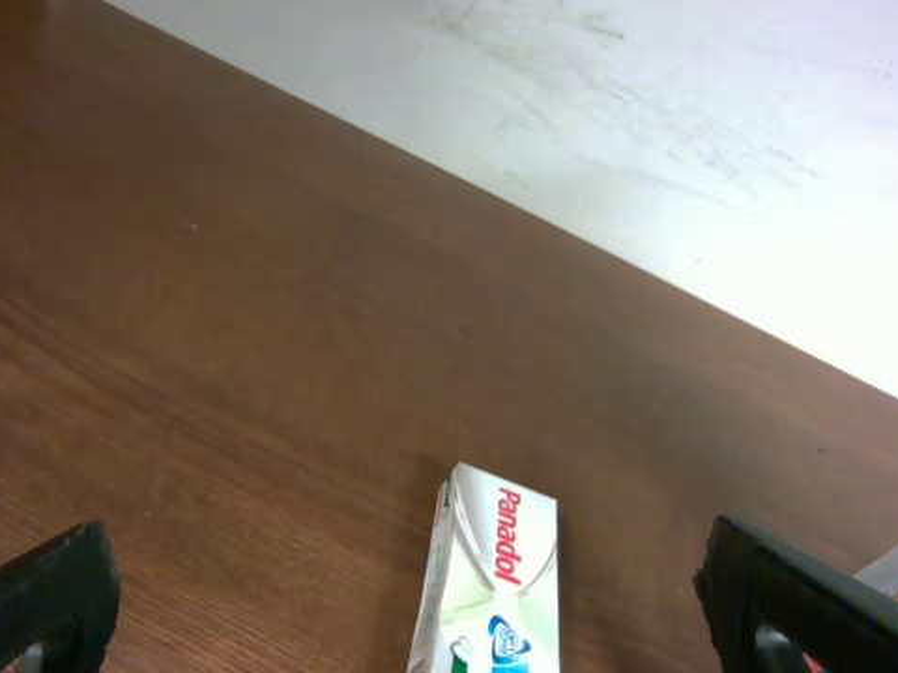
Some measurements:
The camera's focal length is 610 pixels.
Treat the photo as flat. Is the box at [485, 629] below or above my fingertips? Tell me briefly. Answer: The box at [485, 629] appears below the fingertips in the photo.
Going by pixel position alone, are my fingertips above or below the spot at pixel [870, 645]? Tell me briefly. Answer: The fingertips appear above the spot at pixel [870, 645] in the photo.
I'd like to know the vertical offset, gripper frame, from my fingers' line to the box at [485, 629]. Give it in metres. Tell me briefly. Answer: Just 0.122 meters down.
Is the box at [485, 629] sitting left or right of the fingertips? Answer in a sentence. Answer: I'd say right.
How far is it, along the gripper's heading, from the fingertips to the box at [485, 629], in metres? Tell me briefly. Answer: About 0.082 meters, forward only.
